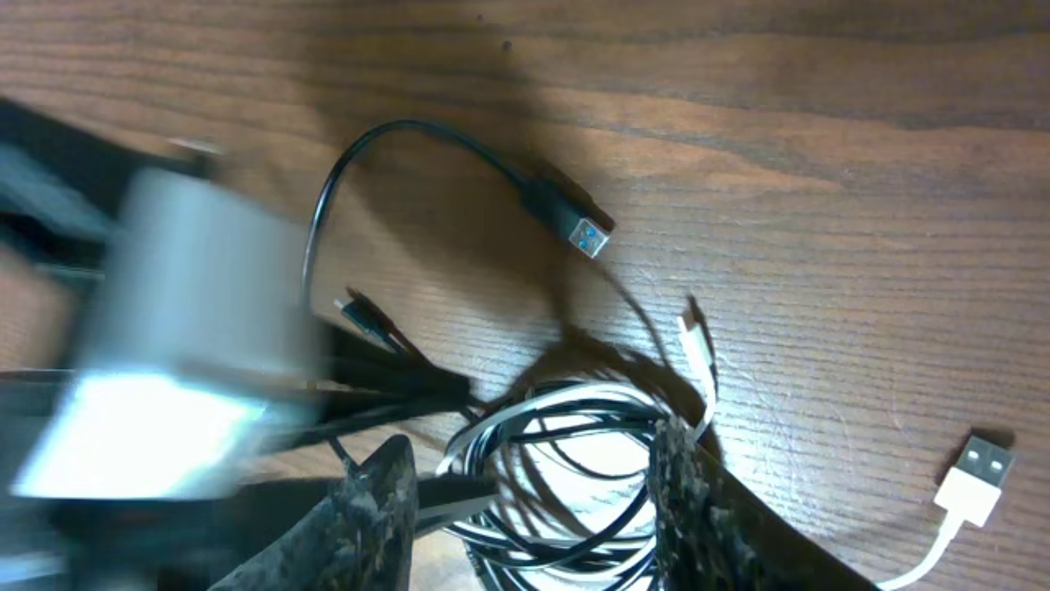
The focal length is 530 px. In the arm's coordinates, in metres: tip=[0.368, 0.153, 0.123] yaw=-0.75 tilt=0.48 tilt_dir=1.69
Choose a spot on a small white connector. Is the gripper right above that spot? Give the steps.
Small white connector: at (972, 486)
Where the gripper would land: (642, 342)
Error right in the image ≈ 0.112 m
Error up in the image ≈ -0.041 m
Image right, in the arm's axes = (cos(yaw), sin(yaw)) = (cos(-0.75), sin(-0.75)) = (0.732, -0.682)
Image up, in the arm's axes = (-sin(yaw), cos(yaw)) = (0.682, 0.732)
Move = error right × image right + error up × image up = 0.112 × (0.732, -0.682) + (-0.041) × (0.682, 0.732) = (0.054, -0.106) m
Goal = tip + move = (0.368, 0.153) + (0.054, -0.106) = (0.422, 0.047) m
Distance to move = √(0.054² + (-0.106)²) = 0.119 m
Lined up (within 0.02 m)? 0.119 ≥ 0.02, so no
